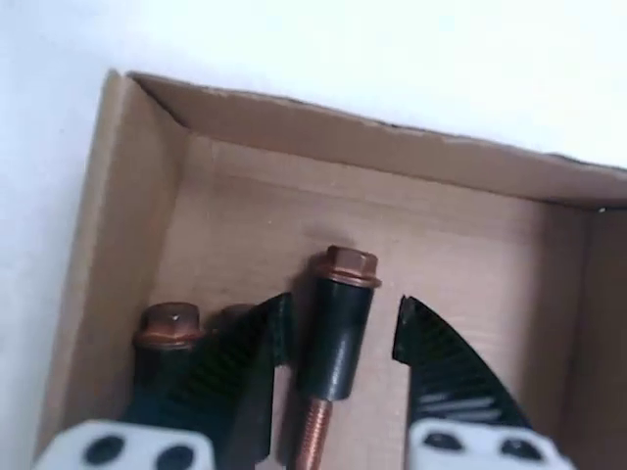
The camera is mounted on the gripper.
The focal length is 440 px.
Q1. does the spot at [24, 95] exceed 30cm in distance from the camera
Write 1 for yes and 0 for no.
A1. 0

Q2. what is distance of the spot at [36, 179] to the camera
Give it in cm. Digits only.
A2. 13.1

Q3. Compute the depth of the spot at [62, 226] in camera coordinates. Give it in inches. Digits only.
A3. 5.2

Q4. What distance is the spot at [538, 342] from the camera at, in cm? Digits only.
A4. 15.7

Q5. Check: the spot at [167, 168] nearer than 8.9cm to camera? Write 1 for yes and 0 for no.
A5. 0

